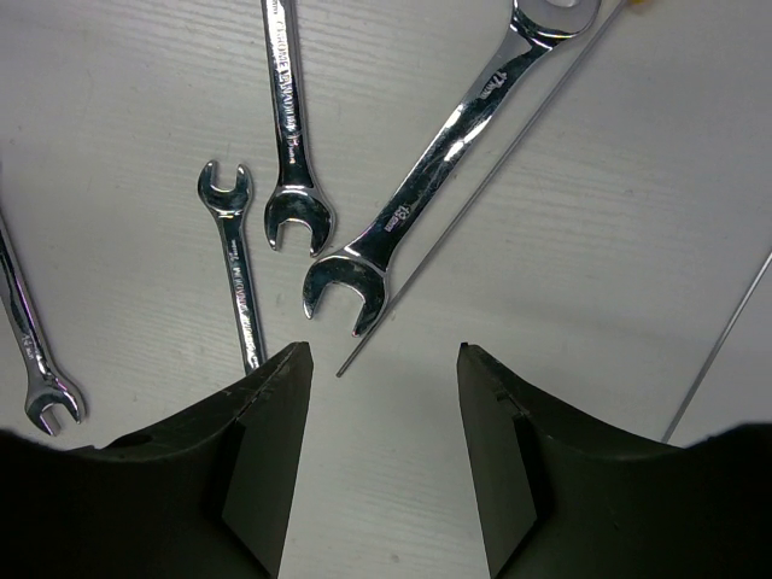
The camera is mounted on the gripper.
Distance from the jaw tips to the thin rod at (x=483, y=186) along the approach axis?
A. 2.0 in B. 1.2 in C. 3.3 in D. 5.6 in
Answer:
C.
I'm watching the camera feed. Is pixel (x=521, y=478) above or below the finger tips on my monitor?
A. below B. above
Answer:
A.
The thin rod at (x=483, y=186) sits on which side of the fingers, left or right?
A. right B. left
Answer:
A.
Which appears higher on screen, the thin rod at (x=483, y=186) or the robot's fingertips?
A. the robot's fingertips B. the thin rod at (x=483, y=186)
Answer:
B.
